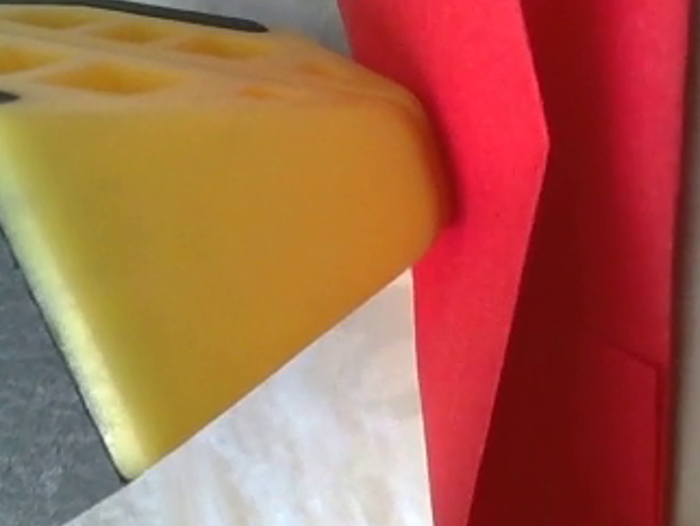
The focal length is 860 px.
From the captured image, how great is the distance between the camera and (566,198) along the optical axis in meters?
0.075

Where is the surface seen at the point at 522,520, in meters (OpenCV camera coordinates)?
(0.018, 0.026, 0.084)

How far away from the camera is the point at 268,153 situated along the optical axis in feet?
0.247

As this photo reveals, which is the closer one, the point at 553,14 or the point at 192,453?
the point at 553,14

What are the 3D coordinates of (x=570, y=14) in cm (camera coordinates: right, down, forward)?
(1.9, -2.1, 7.1)

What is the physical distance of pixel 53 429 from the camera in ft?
0.232

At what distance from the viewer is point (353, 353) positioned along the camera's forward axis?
12.7 centimetres

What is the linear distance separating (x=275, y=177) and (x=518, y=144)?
0.021 m

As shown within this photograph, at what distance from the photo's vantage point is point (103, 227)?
6.9cm

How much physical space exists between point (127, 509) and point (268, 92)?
0.832 feet

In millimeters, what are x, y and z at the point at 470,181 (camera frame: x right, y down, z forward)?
(11, -8, 80)

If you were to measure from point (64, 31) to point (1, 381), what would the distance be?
0.169 feet

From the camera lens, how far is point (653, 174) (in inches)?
2.64

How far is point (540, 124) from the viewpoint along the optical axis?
71mm

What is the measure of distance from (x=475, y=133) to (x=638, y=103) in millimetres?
16

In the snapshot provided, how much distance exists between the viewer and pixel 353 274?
0.265 feet

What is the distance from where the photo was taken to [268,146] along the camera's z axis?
75 mm

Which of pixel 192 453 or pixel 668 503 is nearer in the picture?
pixel 668 503

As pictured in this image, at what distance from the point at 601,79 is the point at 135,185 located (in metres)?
0.039
